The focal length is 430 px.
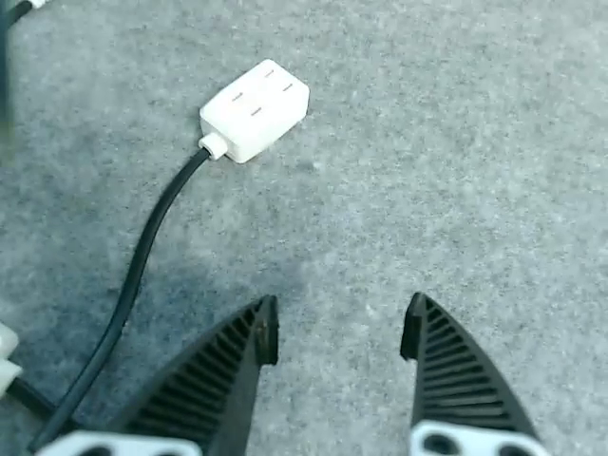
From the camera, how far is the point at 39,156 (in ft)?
0.620

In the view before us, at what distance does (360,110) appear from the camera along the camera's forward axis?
227 millimetres

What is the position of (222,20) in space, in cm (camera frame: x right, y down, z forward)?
(-5.2, -11.7, 24.2)

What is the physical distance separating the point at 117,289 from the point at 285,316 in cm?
6.7

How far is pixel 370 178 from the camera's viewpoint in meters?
0.208

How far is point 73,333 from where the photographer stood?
160mm

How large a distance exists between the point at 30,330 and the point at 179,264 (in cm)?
5.7

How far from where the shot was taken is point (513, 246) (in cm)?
20.2

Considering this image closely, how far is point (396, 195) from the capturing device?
206 millimetres

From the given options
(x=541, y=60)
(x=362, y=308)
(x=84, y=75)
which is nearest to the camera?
(x=362, y=308)

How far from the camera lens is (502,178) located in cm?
21.9

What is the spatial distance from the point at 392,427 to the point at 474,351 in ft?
0.245

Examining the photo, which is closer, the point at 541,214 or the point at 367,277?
the point at 367,277

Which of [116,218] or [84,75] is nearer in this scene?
[116,218]

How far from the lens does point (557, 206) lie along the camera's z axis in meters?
0.216

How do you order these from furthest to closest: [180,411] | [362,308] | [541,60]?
[541,60] → [362,308] → [180,411]

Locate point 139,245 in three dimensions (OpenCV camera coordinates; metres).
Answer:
(-0.072, 0.007, 0.176)

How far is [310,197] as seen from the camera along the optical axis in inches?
7.82

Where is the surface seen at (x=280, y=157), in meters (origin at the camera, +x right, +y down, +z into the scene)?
(-0.016, -0.034, 0.206)

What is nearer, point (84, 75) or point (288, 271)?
point (288, 271)

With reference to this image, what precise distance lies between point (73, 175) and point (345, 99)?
136mm

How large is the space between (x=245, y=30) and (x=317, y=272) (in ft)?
0.484

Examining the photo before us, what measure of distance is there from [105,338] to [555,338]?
182 mm
